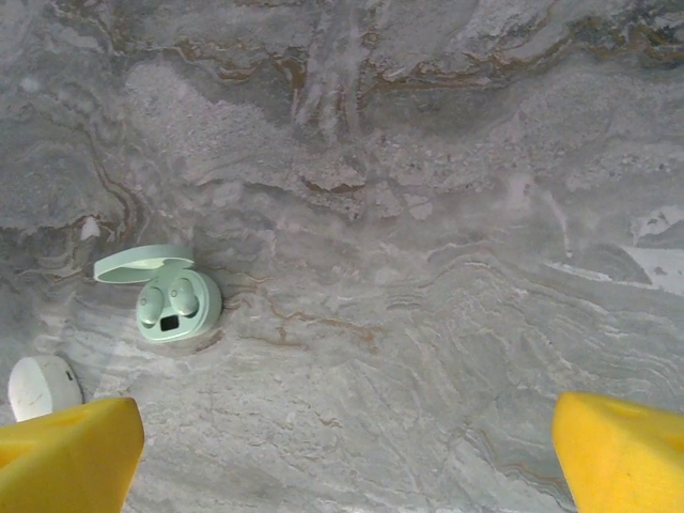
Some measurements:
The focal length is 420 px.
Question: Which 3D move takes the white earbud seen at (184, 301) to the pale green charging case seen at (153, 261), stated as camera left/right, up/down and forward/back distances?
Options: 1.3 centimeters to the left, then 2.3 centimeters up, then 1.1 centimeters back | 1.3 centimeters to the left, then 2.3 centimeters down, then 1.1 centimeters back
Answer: 1.3 centimeters to the left, then 2.3 centimeters up, then 1.1 centimeters back

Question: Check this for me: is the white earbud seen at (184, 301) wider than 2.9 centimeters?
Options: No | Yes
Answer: No

